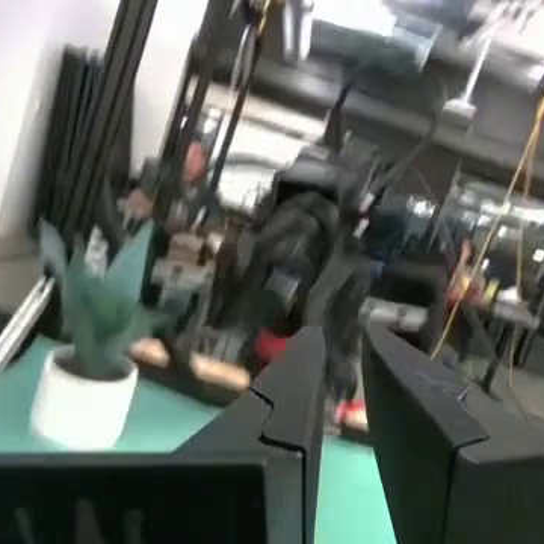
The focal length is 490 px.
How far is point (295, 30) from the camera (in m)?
3.461
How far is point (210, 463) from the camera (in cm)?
3.6
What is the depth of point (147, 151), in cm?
396.3
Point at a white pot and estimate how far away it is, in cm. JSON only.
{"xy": [79, 410], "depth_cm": 49.8}
